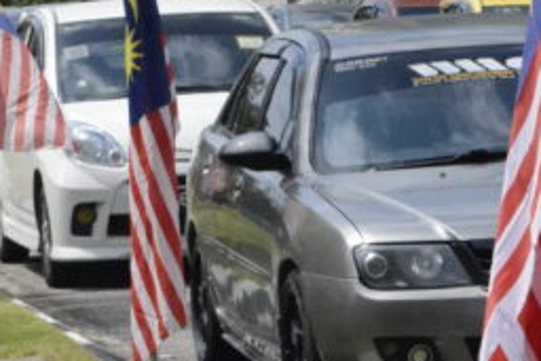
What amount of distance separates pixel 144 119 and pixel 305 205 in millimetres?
1207

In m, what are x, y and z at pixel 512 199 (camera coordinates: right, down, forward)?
(0.56, 0.04, 6.02)

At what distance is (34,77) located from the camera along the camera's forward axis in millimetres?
14811

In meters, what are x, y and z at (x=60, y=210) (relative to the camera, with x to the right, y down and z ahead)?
(-1.40, 0.20, 17.21)

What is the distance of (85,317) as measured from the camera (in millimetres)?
15689

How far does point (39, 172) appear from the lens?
1766 centimetres

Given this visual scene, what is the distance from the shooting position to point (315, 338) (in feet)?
34.6

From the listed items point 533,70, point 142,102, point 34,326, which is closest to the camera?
point 533,70

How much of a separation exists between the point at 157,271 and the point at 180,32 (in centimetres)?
856

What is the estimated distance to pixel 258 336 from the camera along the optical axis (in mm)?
11720

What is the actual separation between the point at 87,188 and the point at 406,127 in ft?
19.1

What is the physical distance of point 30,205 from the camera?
18108 mm

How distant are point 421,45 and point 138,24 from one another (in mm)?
2571

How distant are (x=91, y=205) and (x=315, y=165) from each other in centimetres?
598

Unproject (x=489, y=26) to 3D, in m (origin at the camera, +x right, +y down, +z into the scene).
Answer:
(1.04, -0.74, 12.36)

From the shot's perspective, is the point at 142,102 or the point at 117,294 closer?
the point at 142,102

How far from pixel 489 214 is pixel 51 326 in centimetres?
473

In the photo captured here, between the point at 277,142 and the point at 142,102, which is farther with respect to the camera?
the point at 277,142

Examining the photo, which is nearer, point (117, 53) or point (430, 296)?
point (430, 296)

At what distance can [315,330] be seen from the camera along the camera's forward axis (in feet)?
34.5

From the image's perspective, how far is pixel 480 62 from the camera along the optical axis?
1197cm

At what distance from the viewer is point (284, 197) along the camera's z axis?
36.8ft

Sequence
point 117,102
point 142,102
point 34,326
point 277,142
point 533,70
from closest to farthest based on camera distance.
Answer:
1. point 533,70
2. point 142,102
3. point 277,142
4. point 34,326
5. point 117,102
